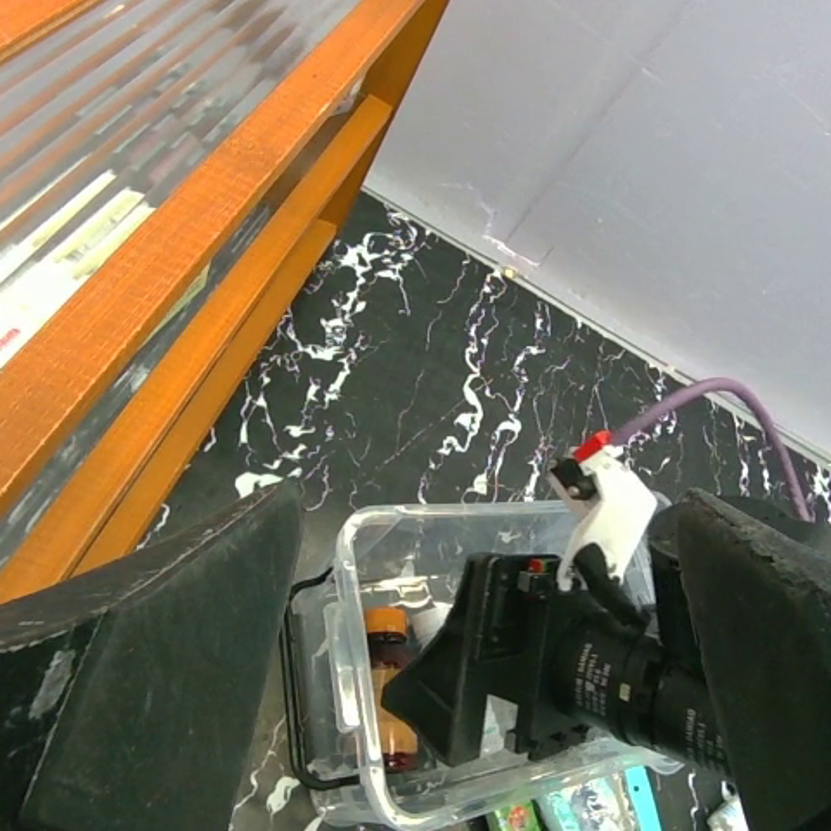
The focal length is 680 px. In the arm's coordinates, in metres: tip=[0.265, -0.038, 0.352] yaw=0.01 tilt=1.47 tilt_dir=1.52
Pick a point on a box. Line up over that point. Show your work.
Box: pixel (352, 541)
Where the gripper would land: (211, 727)
Error right in the image ≈ 0.036 m
Error up in the image ≈ 0.083 m
Image right, in the arm's axes = (cos(yaw), sin(yaw)) = (cos(0.01), sin(0.01)) = (1.000, 0.010)
Image up, in the arm's axes = (-sin(yaw), cos(yaw)) = (-0.010, 1.000)
Move = error right × image right + error up × image up = 0.036 × (1.000, 0.010) + 0.083 × (-0.010, 1.000) = (0.035, 0.083) m
Target = tip + move = (0.265, -0.038) + (0.035, 0.083) = (0.300, 0.045) m
Distance to move = √(0.035² + 0.083²) = 0.090 m
Already lined up (within 0.02 m)? 0.090 ≥ 0.02, so no
